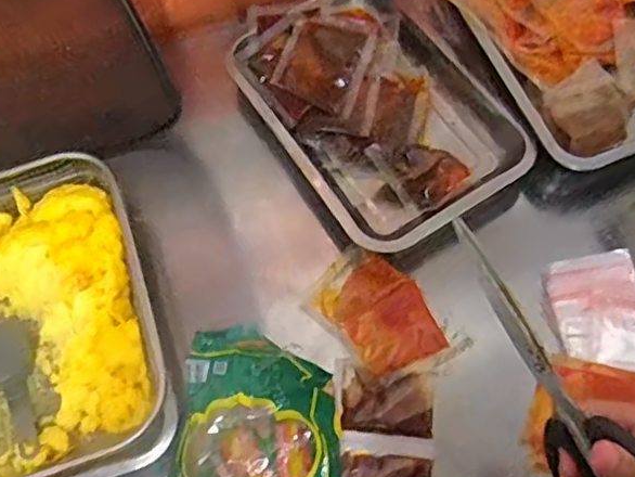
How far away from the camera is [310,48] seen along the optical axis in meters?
0.69

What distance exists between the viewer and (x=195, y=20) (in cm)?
77.4

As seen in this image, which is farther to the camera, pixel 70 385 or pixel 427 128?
pixel 427 128

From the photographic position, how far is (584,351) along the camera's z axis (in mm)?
592

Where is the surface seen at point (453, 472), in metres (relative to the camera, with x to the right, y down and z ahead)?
(0.163, 0.281, 0.784)

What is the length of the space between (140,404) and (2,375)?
140 mm

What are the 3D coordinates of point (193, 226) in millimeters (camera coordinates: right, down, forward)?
(-144, -14, 766)

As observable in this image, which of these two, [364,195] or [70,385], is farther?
[364,195]

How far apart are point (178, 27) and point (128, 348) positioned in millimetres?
392

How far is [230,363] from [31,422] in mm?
216

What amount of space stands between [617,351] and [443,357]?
151 millimetres

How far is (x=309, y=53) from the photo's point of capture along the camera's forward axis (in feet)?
2.25

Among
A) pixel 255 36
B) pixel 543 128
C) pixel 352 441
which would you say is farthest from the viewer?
pixel 255 36

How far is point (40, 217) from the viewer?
63.5 cm

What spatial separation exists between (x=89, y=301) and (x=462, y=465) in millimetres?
475

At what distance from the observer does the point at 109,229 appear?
611 mm

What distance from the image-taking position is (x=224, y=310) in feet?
2.51

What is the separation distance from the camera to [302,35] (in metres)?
0.69

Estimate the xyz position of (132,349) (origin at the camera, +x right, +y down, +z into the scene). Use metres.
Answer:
(-0.163, 0.098, 0.578)

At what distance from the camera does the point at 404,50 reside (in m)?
0.71

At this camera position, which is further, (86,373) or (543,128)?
(543,128)

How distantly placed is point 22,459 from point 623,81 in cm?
68.1

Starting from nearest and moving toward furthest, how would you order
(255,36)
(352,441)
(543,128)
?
(352,441)
(543,128)
(255,36)
